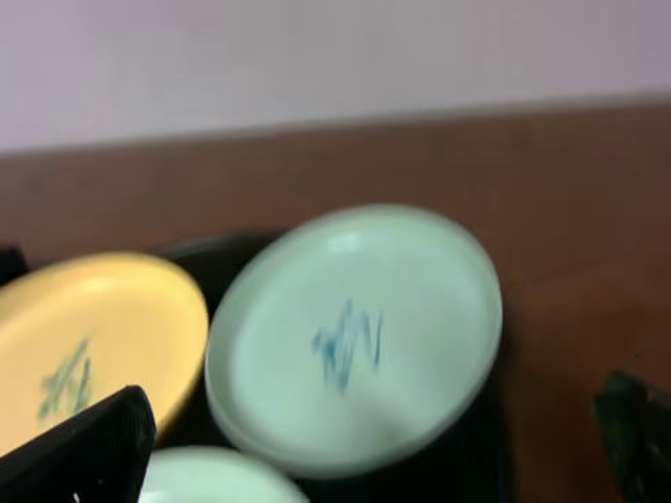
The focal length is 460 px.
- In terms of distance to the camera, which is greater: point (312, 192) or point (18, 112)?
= point (18, 112)
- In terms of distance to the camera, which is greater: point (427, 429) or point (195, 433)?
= point (195, 433)
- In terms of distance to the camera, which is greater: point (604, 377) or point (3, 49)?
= point (3, 49)
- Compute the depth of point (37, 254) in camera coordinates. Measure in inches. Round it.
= 18
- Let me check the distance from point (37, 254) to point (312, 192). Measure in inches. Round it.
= 11
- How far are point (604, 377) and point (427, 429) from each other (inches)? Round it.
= 5
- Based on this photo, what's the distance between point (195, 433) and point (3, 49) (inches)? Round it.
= 24
